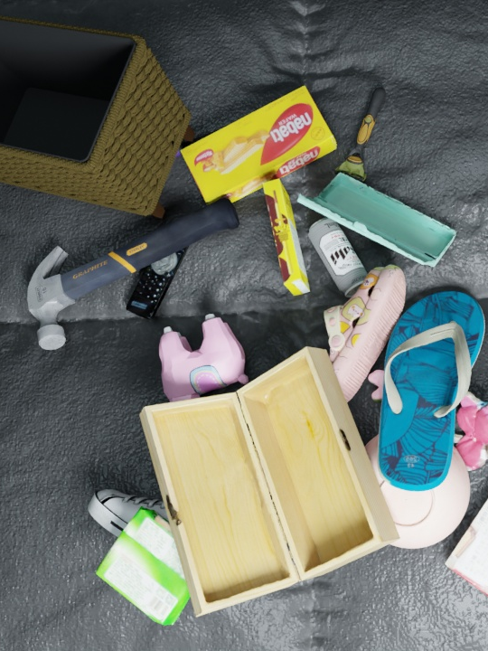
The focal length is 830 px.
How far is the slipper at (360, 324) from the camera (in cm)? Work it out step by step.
Edges: (400, 268), (338, 382)
Actual size parallel to the image plane ≈ 16.8 cm
Size in the image = sqrt((400 - 338)^2 + (382 - 268)^2) = 130 px
Depth = focal length * actual size / size in the image = 830 * 16.8 / 130 = 107.3 cm
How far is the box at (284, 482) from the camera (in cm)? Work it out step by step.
Edges: (225, 393), (295, 584)
Actual size parallel to the image plane ≈ 24.1 cm
Size in the image = sqrt((295 - 225)^2 + (584 - 393)^2) = 203 px
Depth = focal length * actual size / size in the image = 830 * 24.1 / 203 = 98.5 cm
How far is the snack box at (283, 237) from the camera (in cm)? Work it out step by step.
Edges: (273, 180), (298, 295)
Actual size parallel to the image plane ≈ 15.9 cm
Size in the image = sqrt((298 - 273)^2 + (295 - 180)^2) = 118 px
Depth = focal length * actual size / size in the image = 830 * 15.9 / 118 = 111.8 cm
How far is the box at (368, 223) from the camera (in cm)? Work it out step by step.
Edges: (300, 194), (438, 263)
Actual size parallel to the image plane ≈ 20.2 cm
Size in the image = sqrt((438 - 300)^2 + (263 - 194)^2) = 154 px
Depth = focal length * actual size / size in the image = 830 * 20.2 / 154 = 108.9 cm
